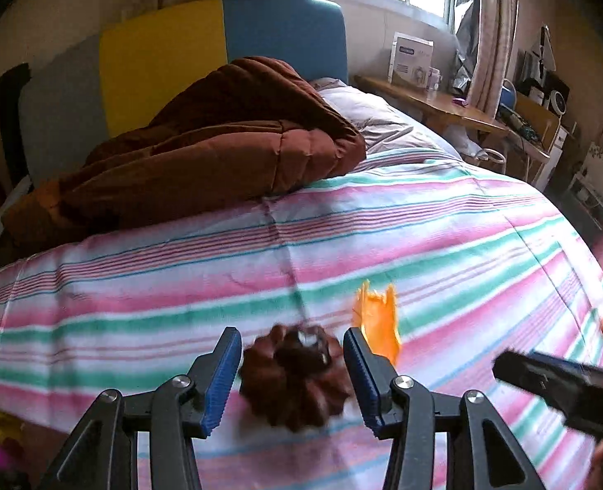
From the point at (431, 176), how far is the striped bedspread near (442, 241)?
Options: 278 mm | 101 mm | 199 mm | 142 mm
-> 142 mm
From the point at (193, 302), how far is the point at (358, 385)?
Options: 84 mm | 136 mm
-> 136 mm
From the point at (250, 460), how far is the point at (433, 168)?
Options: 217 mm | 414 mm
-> 414 mm
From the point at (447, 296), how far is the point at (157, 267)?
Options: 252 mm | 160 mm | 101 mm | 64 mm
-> 252 mm
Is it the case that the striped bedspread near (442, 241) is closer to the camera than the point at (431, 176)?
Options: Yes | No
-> Yes
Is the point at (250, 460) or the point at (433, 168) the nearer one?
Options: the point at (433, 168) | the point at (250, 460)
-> the point at (250, 460)
